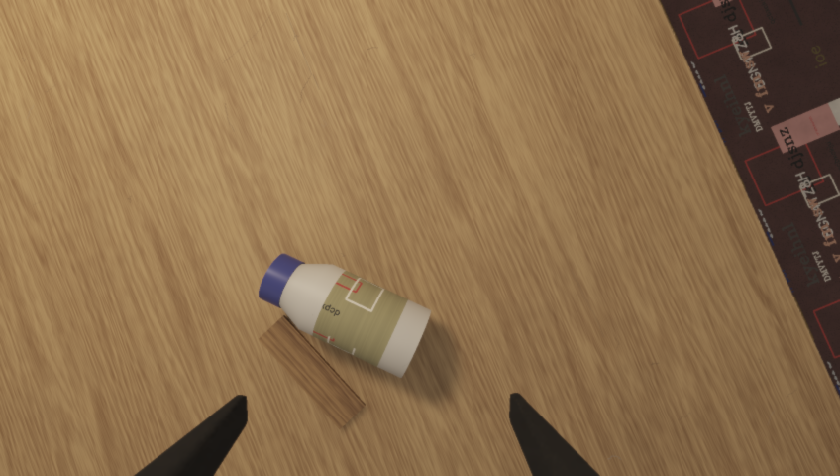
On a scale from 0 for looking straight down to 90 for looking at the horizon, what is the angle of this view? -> about 2°
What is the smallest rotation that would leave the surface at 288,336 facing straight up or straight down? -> about 0°
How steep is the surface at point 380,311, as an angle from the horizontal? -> about 32°
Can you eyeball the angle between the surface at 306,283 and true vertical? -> about 56°
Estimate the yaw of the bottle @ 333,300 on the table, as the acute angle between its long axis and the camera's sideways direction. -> about 25°
